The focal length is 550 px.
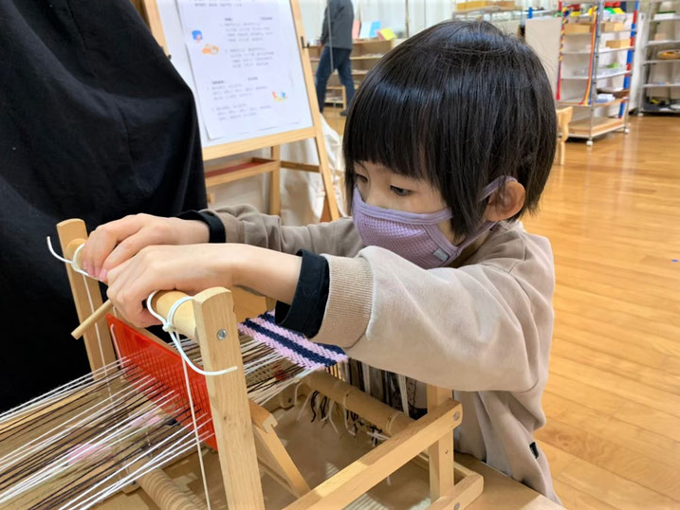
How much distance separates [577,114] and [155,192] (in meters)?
4.74

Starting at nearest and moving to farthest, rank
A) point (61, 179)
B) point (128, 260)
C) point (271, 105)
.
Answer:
point (128, 260)
point (61, 179)
point (271, 105)

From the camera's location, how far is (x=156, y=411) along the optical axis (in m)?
0.60

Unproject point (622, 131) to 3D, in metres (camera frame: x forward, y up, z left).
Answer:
(4.99, 1.11, -2.53)

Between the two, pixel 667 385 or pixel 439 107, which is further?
pixel 667 385

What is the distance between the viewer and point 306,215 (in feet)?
8.07

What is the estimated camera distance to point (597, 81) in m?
4.71

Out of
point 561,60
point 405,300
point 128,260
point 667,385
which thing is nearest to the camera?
point 405,300

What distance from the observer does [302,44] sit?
2041mm

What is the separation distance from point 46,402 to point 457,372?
0.48 meters

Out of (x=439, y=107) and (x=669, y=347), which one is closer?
(x=439, y=107)

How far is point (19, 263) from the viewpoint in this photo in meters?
0.96

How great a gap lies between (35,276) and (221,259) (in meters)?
0.68

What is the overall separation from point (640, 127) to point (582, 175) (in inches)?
76.5

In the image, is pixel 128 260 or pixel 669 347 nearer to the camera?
pixel 128 260

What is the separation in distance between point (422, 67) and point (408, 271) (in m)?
0.25

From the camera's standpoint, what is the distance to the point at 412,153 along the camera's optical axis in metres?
0.61

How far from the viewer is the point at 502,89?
1.96ft

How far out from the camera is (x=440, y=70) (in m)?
0.60

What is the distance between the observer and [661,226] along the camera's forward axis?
105 inches

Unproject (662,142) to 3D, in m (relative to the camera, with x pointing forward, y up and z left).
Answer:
(4.41, 0.89, -2.54)

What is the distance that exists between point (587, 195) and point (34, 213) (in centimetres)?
300

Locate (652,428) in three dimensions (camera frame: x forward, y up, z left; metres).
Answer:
(1.38, -0.43, -0.77)
